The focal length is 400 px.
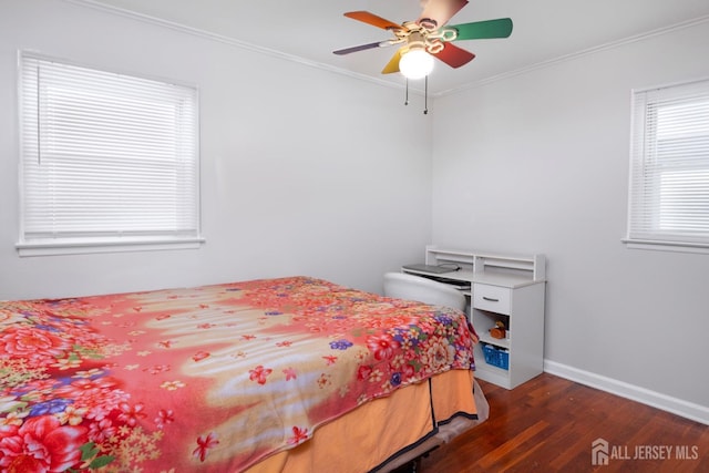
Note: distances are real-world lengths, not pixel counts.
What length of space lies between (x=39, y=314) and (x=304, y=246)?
6.14ft

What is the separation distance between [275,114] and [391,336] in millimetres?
2124

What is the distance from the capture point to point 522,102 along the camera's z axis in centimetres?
345

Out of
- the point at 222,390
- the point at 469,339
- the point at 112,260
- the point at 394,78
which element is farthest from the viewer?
the point at 394,78

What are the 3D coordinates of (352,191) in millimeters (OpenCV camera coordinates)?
(-15, -413, 3607)

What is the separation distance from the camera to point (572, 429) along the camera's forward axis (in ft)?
7.88

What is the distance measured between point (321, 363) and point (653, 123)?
2816 millimetres

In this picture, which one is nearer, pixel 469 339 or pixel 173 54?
pixel 469 339

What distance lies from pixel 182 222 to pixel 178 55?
3.66 ft

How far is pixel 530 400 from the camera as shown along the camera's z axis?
109 inches

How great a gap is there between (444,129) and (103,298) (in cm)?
335

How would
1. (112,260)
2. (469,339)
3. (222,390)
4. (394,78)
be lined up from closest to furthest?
1. (222,390)
2. (469,339)
3. (112,260)
4. (394,78)

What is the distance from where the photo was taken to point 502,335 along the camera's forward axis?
3184mm

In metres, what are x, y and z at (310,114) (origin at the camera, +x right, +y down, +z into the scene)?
(-0.36, -1.02, 3.30)

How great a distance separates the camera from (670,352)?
266 centimetres

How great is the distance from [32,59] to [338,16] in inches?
69.3

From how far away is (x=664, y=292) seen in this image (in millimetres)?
2682

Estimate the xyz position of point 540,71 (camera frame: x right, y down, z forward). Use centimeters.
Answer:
(154, -137, 330)

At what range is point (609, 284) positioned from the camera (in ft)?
9.66

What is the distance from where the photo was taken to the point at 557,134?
323 cm

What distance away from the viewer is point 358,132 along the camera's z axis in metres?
3.62

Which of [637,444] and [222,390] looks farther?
[637,444]
